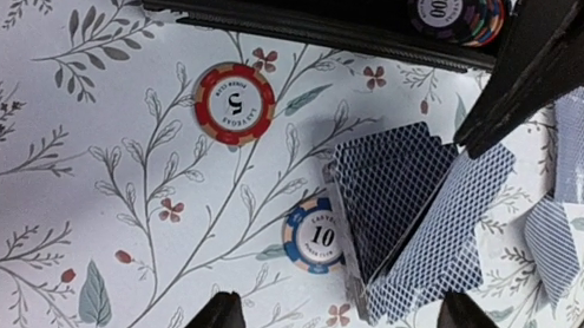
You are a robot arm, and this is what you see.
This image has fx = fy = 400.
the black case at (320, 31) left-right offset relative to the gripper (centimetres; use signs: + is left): +1.0
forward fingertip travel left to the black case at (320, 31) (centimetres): 11.8
